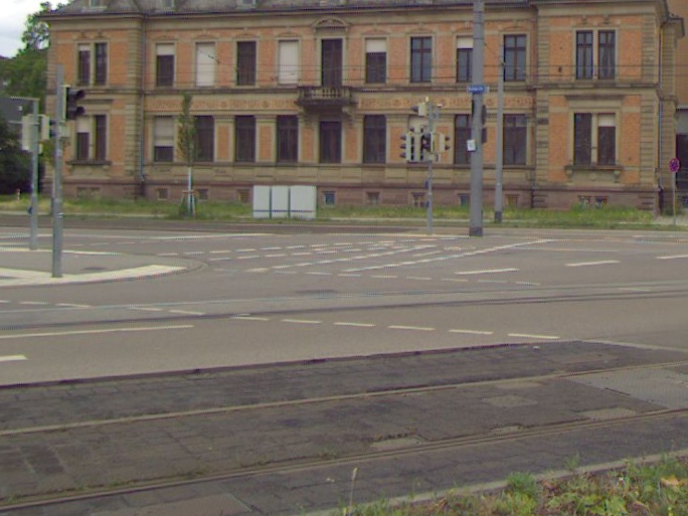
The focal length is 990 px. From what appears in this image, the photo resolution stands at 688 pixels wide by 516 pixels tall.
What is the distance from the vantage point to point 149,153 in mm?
59599

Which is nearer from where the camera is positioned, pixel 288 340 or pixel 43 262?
pixel 288 340

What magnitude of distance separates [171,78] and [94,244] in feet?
117

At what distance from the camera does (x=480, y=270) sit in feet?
56.6

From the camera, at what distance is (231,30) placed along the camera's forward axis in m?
57.0

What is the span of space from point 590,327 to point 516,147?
4907 centimetres

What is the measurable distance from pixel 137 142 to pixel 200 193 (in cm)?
524

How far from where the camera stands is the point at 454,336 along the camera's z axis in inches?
365

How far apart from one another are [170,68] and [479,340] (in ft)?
170

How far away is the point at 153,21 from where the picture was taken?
5847 cm

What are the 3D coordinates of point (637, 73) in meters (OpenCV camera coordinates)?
(14.85, -8.94, 48.53)

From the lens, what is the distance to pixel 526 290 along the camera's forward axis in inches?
548

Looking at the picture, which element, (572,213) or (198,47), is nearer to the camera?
(572,213)

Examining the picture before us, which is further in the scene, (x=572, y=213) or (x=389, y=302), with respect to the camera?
(x=572, y=213)

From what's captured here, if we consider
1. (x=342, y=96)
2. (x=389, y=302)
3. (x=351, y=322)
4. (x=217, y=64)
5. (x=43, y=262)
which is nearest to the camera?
(x=351, y=322)

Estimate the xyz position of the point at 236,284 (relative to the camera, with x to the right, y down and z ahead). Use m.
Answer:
(-1.55, 0.35, 14.92)

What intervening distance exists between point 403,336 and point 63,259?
11.6 metres

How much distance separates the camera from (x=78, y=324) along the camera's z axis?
10609mm

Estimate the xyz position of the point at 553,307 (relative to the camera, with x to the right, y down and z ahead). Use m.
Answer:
(2.58, 0.58, 12.02)

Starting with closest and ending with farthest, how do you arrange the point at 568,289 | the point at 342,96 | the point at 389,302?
the point at 389,302
the point at 568,289
the point at 342,96

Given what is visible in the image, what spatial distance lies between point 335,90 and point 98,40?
15.5 m

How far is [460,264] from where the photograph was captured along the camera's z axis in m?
18.4

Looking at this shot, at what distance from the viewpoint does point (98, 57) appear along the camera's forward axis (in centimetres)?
5948
